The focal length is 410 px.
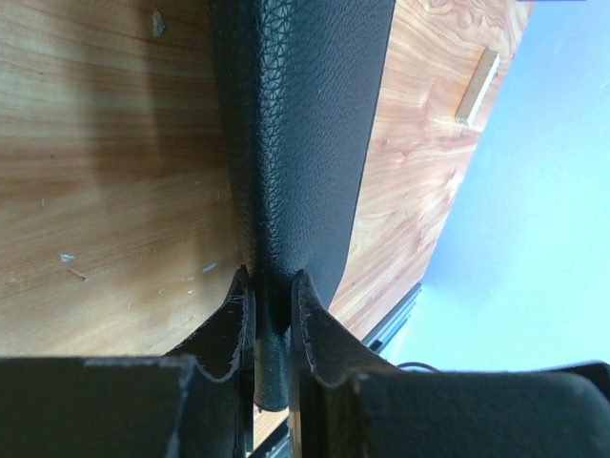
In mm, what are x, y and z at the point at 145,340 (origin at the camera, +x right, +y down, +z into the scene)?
(-65, 45, 162)

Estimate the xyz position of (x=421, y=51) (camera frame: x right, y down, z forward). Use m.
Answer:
(0.080, -0.123, 0.290)

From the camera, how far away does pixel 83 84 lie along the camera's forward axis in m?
0.101

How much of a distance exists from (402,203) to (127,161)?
1.093ft

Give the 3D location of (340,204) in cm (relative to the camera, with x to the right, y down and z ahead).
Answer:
(1.5, -1.0, 17.9)

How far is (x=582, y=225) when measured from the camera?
639mm

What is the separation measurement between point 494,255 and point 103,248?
697mm

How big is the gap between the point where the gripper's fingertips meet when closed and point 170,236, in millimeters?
43

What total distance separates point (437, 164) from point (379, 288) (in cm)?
15.5

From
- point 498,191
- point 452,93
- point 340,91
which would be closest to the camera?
point 340,91

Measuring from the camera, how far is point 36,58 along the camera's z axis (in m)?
0.089

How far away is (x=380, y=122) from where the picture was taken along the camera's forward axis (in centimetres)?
28.0

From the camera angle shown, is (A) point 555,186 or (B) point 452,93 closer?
(B) point 452,93

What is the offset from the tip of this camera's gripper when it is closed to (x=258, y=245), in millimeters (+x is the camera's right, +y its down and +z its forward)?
(-3, -14, -24)

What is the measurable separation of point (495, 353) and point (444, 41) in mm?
606

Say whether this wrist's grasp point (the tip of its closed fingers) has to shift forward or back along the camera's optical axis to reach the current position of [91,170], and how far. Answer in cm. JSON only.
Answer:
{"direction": "back", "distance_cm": 3.7}

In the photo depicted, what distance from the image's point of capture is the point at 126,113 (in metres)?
0.115

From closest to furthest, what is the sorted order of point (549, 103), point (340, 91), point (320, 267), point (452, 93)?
1. point (340, 91)
2. point (320, 267)
3. point (452, 93)
4. point (549, 103)

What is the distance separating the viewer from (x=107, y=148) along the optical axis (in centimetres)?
11.4

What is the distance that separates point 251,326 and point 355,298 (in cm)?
33.0

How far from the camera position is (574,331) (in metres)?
0.679

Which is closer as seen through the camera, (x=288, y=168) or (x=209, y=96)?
(x=288, y=168)

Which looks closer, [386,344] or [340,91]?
[340,91]

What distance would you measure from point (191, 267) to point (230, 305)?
0.069 m

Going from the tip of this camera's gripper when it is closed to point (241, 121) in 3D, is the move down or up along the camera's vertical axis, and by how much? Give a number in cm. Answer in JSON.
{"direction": "up", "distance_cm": 4.6}

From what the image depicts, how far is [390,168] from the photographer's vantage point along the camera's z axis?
0.337 m

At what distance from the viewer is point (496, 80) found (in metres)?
0.564
